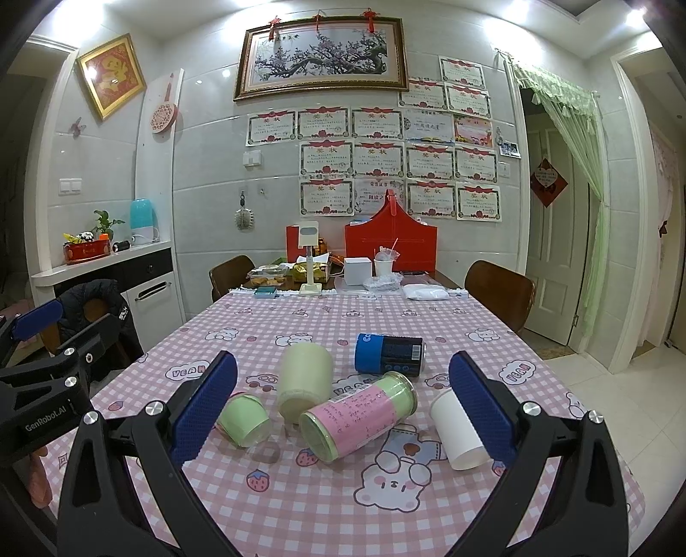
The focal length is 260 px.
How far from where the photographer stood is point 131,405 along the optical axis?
0.289m

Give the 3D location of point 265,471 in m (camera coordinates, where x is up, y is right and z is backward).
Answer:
(-0.219, -0.088, -0.233)

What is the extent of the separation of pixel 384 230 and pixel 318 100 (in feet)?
2.687

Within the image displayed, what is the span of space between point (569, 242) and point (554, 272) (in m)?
0.306

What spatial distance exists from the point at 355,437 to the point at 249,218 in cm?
133.7

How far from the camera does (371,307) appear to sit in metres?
0.753

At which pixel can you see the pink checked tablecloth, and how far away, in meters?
(325, 505), 0.194 meters

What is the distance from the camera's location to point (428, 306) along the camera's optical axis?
2.476 feet

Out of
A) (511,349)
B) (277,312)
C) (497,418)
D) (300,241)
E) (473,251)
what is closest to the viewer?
(497,418)

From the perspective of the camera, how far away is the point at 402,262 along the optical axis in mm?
1176

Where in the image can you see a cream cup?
[302,381]

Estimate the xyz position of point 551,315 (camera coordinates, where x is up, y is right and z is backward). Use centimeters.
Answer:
(-32.7, 185.4, -179.2)

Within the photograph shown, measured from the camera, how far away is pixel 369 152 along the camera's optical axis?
4.117ft

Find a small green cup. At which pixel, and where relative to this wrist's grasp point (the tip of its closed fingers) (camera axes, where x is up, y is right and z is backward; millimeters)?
(244, 418), offset (-123, -113, -129)

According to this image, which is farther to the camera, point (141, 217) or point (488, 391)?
point (141, 217)

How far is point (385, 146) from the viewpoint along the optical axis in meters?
1.242

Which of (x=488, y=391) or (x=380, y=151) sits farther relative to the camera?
(x=380, y=151)

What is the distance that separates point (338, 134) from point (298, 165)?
267 mm

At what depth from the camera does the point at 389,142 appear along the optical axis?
4.054 ft

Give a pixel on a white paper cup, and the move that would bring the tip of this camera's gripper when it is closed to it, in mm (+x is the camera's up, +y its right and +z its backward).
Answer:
(454,428), offset (-129, 123, -111)

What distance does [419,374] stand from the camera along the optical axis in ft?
1.324

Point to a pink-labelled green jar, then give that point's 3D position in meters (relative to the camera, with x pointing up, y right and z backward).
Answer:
(360,413), at (-0.146, 0.020, -0.262)
